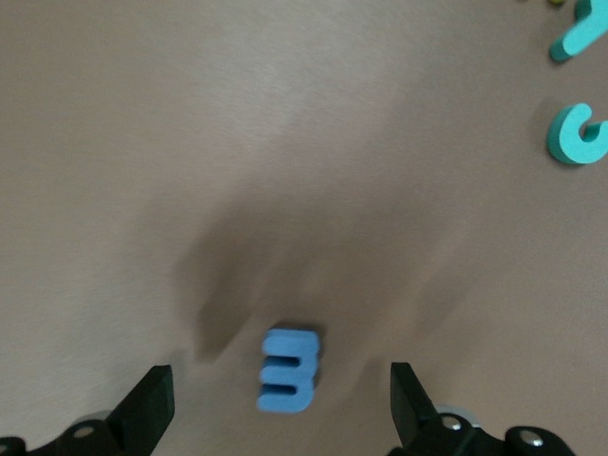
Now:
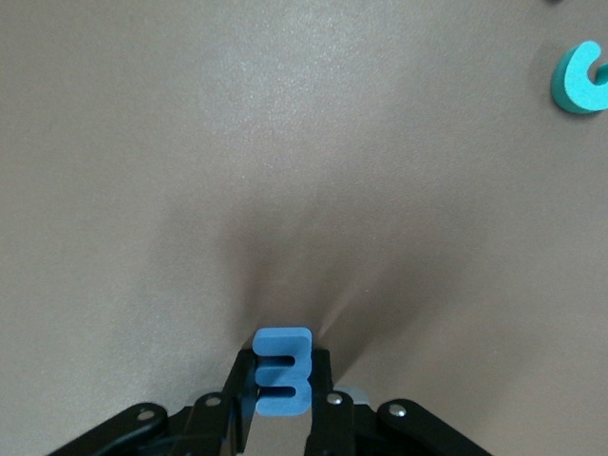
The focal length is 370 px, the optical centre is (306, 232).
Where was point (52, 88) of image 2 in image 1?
[89, 81]
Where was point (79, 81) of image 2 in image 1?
[116, 77]
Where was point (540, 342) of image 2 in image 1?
[512, 361]
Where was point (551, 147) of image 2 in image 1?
[541, 190]
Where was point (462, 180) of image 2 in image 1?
[462, 210]
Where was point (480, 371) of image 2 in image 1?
[457, 383]
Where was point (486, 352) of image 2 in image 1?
[465, 367]
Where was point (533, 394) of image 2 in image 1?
[501, 406]
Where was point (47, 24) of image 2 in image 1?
[91, 19]
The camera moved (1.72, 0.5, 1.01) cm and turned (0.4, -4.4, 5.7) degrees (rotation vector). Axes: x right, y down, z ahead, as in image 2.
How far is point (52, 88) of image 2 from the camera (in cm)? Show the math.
In image 1: (89, 81)
Lens distortion: small
With the camera's turn undone = (89, 81) rotated by (-0.4, 4.4, -5.7) degrees = (113, 110)
Parallax in x = 113 - 52 = 61 px
Pixels from centre = 113 - 306 = -193 px
Depth = (focal length * move right - pixels from centre * move ahead) / parallax = (370 * 1.72 - (-193) * 1.01) / 61 = (636.4 - (-194.93)) / 61 = 831.33 / 61 = 13.6 cm
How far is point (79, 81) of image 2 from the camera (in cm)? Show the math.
In image 1: (116, 77)
Lens distortion: small
With the camera's turn undone = (116, 77) rotated by (-0.4, 4.4, -5.7) degrees = (137, 103)
Parallax in x = 137 - 79 = 58 px
Pixels from centre = 137 - 306 = -169 px
Depth = (focal length * move right - pixels from centre * move ahead) / parallax = (370 * 1.72 - (-169) * 1.01) / 58 = (636.4 - (-170.69)) / 58 = 807.09 / 58 = 13.9 cm
